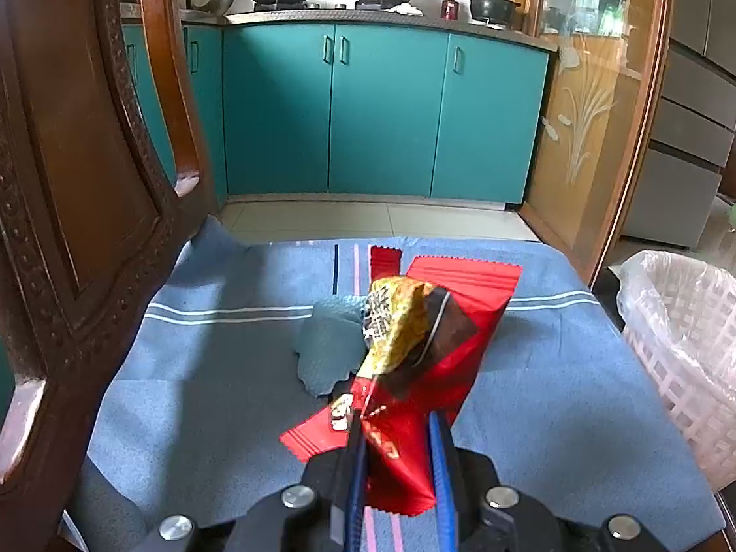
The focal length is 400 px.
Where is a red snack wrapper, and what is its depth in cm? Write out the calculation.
Location: (430, 324)
Edge pixels: (409, 515), (447, 257)
Size in pixels = sqrt((447 - 409)**2 + (515 - 257)**2) = 261 px
True size ~ 7.7 cm
Depth = focal length * true size / size in pixels = 400 * 7.7 / 261 = 11.8 cm
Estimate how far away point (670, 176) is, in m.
1.406
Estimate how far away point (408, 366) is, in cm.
11.4
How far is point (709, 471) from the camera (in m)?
0.272
